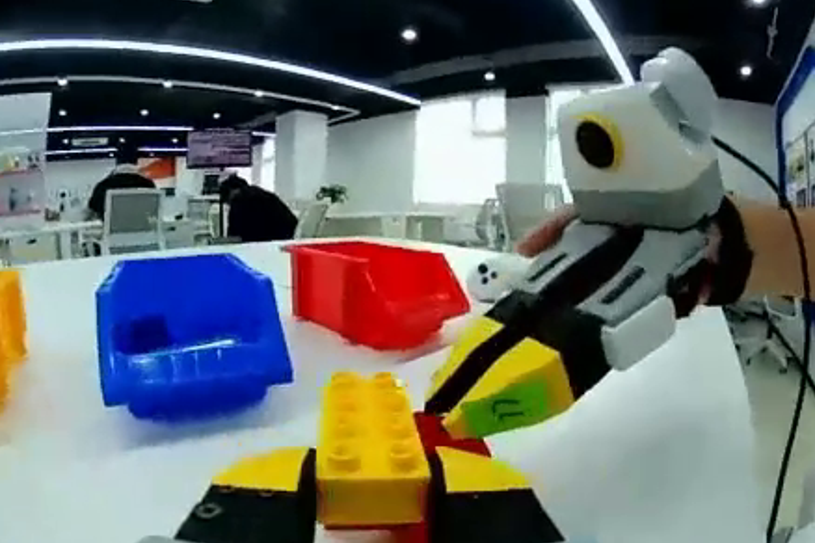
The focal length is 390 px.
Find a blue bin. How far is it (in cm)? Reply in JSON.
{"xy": [188, 326], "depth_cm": 32.7}
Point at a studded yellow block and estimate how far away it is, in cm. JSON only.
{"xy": [371, 462], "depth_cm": 10.1}
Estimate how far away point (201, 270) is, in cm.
33.9
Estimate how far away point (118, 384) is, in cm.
17.7
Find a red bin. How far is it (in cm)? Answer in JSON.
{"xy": [361, 294], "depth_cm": 33.5}
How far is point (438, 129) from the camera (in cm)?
512.1
